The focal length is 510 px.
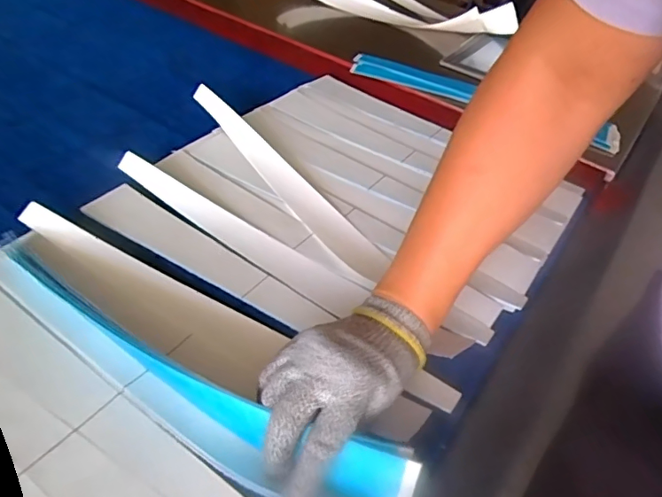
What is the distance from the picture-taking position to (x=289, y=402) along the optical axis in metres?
0.32

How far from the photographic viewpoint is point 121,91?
2.346 ft

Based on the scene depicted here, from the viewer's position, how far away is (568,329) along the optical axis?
0.47m

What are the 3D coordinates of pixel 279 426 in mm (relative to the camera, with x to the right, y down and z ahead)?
(-31, 108, 312)

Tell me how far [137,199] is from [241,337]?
0.21m

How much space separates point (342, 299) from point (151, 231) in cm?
20.4

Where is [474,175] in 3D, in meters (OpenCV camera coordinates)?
(0.098, -0.050, 0.344)

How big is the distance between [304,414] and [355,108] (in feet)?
1.65

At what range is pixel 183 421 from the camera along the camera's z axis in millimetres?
376

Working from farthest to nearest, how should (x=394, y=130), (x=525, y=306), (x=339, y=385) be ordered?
(x=394, y=130) > (x=525, y=306) > (x=339, y=385)

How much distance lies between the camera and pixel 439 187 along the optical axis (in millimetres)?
361

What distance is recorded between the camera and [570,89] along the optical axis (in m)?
0.31

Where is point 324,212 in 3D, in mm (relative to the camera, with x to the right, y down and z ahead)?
(-6, -39, 549)

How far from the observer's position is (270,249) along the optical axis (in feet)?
1.65

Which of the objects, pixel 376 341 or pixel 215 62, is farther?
pixel 215 62

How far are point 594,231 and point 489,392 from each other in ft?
0.79

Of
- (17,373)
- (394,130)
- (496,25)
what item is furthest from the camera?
(496,25)

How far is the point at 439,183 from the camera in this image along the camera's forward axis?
1.188ft

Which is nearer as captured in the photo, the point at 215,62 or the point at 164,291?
the point at 164,291

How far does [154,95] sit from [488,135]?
0.52m

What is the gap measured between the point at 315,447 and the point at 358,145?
43.2cm

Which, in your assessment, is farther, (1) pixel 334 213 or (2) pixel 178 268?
(1) pixel 334 213

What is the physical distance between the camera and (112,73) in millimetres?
751
